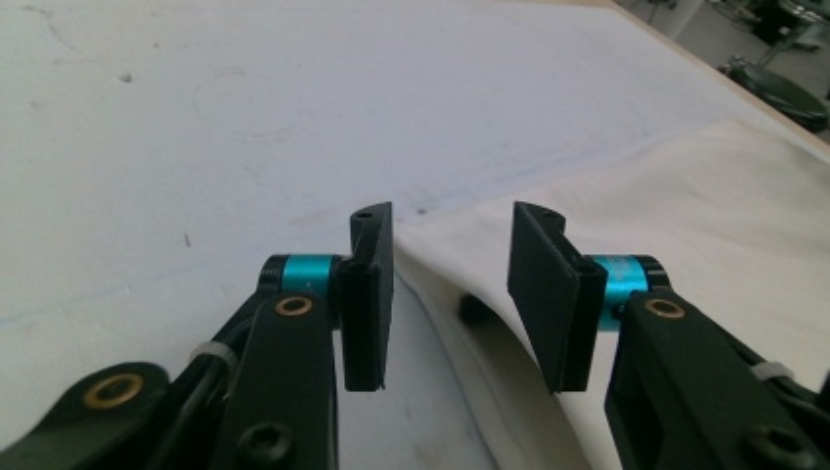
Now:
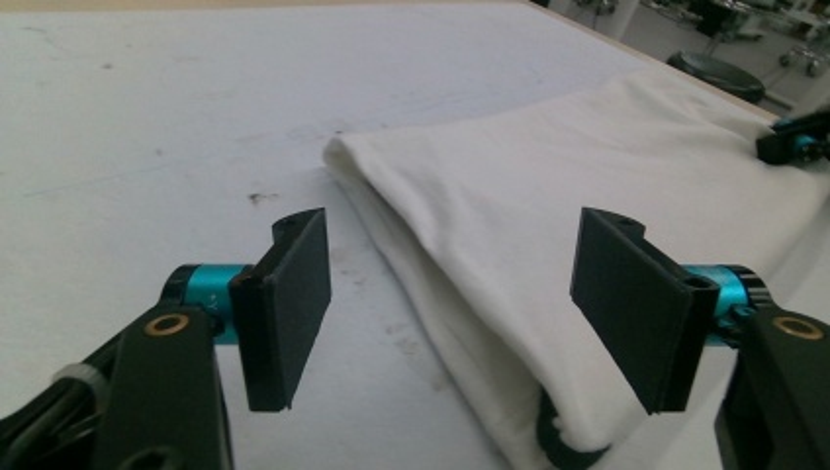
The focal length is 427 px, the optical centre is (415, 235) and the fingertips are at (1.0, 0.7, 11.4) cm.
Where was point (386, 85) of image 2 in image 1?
[475, 131]
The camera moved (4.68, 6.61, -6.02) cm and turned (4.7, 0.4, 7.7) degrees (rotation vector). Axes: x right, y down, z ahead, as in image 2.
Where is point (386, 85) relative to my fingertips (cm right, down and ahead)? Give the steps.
Match in image 1: (475, 131)
Lens distortion: small
Corrected for the turn = (475, 131) rotated by (-4.7, -0.4, -7.7) degrees = (459, 161)
Shift in y = 161 - 85 = 76 px
Pixels from centre = 161 - 235 = -74 px
Depth = (focal length · move down - pixels from centre · move ahead) / shift = (427 · 6.61 - (-74) · (-6.02)) / 76 = (2822.47 - 445.48) / 76 = 2376.99 / 76 = 31.3 cm
Right of the camera = (x - centre x) · depth / focal length = (386 - 415) · 31.3 / 427 = -2.1 cm
Down from the camera = (y - centre y) · depth / focal length = (85 - 235) · 31.3 / 427 = -11.0 cm
Offset = (right, down, depth) - fingertips = (-2.1, -11.0, 31.3) - (1.0, 0.7, 11.4) = (-3.1, -11.7, 19.9) cm
Between the fingers? no
